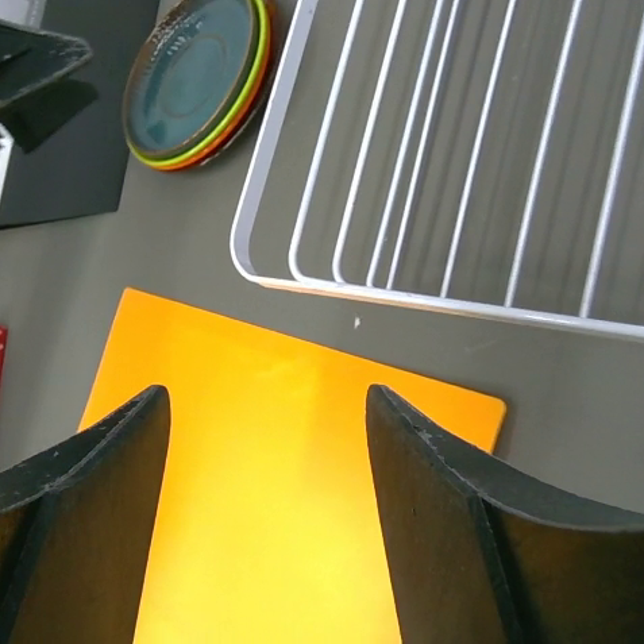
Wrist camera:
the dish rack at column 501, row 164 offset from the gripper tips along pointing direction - 16 cm.
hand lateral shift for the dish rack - 12 cm to the right.
